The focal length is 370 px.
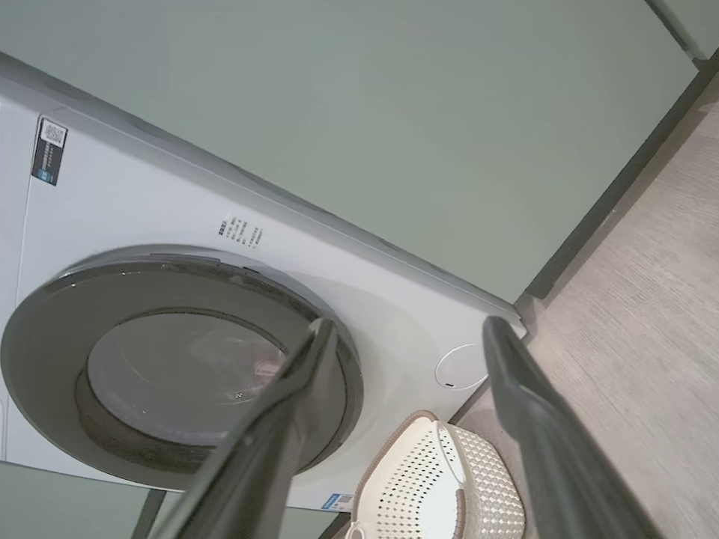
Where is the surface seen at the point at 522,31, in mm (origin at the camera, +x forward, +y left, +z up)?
(439, -197, 289)

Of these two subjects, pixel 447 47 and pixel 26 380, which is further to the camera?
pixel 26 380

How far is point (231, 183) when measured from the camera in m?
0.488

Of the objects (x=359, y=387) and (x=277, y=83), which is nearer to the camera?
(x=277, y=83)

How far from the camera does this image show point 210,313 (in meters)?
0.535

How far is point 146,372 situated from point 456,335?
532 millimetres

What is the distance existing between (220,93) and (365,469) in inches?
29.19

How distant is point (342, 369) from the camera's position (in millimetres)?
572

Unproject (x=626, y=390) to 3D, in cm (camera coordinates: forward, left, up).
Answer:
(46.5, -38.1, -17.2)

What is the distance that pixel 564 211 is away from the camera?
55.1 cm

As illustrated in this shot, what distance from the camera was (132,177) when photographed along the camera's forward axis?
0.465m

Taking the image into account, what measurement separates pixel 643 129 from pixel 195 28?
1.959ft

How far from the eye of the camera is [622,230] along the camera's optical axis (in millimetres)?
586

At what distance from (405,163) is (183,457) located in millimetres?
643

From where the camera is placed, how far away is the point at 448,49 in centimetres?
44.3

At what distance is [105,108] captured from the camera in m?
0.447

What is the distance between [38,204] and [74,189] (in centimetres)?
4.8

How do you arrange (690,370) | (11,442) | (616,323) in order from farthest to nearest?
1. (11,442)
2. (616,323)
3. (690,370)

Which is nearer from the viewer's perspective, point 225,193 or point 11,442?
point 225,193

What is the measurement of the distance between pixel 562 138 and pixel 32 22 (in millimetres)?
620

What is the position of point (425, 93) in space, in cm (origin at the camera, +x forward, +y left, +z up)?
(46.2, -8.2, 21.6)

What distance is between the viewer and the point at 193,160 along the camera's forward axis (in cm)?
47.5

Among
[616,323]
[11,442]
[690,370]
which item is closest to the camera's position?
[690,370]
